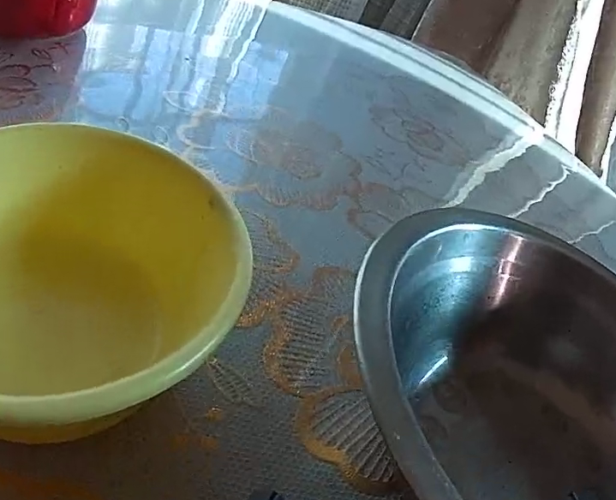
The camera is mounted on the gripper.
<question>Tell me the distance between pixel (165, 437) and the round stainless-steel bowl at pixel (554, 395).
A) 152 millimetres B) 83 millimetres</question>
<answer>A) 152 millimetres</answer>
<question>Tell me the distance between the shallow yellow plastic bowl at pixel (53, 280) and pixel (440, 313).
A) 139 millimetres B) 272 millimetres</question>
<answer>A) 139 millimetres</answer>
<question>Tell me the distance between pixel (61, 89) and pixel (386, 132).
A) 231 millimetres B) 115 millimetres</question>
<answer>A) 231 millimetres</answer>
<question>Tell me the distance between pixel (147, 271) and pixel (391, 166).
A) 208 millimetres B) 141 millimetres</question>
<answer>A) 208 millimetres</answer>
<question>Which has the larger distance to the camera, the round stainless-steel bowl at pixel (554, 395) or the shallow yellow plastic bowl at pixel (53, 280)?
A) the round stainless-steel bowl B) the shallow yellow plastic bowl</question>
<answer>A) the round stainless-steel bowl</answer>
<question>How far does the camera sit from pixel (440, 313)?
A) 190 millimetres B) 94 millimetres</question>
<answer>A) 190 millimetres</answer>
